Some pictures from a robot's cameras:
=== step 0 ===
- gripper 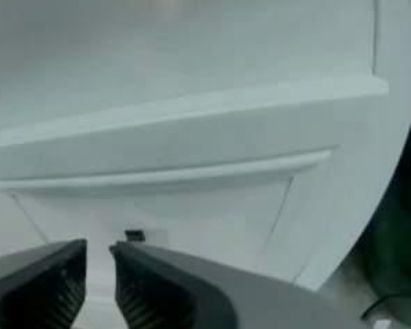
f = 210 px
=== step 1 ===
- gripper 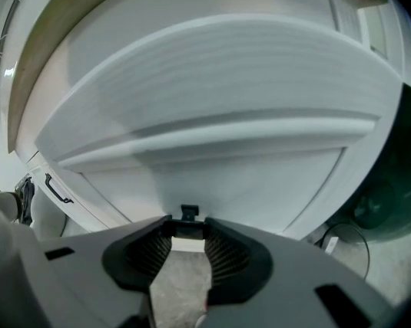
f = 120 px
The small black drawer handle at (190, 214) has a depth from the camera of 10.2 cm.
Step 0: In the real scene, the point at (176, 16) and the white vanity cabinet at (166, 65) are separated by 2.0 cm, point to point.
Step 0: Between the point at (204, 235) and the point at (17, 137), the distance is 14.0 cm.
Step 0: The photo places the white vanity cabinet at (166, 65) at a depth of 8.4 cm.
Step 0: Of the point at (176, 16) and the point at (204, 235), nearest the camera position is the point at (176, 16).
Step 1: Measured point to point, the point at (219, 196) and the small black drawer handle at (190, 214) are 3.3 cm apart.
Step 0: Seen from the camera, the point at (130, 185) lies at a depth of 11.0 cm.
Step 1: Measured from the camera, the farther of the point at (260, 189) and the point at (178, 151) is the point at (260, 189).
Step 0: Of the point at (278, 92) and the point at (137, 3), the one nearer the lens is the point at (137, 3).
